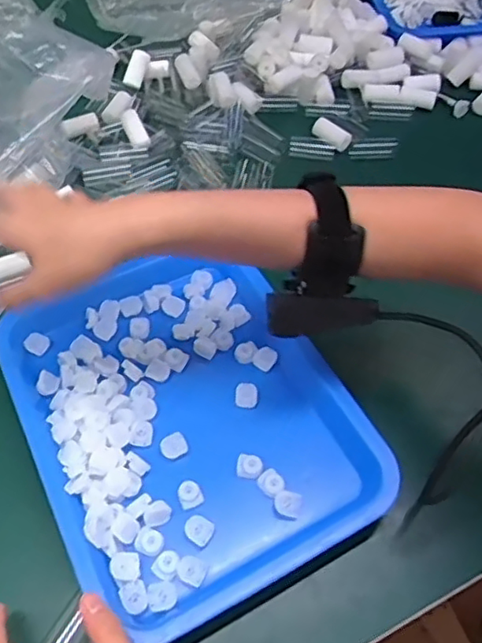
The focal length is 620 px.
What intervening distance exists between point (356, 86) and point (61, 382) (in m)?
0.496

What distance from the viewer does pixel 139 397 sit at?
0.483 metres

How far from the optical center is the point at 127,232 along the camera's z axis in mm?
352

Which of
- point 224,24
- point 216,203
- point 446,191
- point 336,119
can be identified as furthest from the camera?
point 224,24

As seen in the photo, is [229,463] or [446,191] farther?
[229,463]

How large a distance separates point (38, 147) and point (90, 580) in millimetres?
386

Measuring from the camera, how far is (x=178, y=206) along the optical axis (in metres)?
0.355

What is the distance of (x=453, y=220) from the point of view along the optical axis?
384 mm

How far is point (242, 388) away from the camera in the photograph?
0.492 m

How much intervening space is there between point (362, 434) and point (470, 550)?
0.103m

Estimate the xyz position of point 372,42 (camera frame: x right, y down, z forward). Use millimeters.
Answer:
(165, -349, 759)

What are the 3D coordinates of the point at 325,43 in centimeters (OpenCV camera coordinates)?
(10.5, -34.5, 75.3)

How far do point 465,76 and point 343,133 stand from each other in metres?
0.216

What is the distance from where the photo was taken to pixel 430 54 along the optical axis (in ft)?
2.513

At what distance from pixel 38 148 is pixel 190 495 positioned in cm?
35.2

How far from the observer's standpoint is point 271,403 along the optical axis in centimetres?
48.8

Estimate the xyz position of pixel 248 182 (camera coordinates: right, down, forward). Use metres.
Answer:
(0.008, -0.151, 0.662)

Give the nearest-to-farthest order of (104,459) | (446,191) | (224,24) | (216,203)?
(216,203) < (446,191) < (104,459) < (224,24)

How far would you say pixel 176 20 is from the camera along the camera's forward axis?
0.805 meters

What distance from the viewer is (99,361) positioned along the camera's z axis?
0.497m

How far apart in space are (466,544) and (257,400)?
0.175m

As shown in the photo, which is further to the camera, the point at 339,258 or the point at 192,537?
the point at 192,537

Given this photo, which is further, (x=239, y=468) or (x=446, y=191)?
(x=239, y=468)
